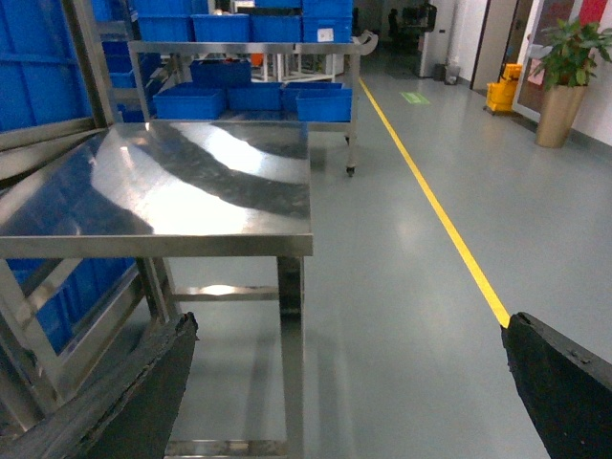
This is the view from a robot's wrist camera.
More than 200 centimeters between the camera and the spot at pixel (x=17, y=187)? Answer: nope
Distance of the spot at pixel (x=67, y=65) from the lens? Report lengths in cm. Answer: ~98.1 centimeters
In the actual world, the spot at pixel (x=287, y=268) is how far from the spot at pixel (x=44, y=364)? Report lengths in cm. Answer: ~50.8 centimeters
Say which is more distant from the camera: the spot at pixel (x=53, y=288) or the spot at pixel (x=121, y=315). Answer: the spot at pixel (x=121, y=315)
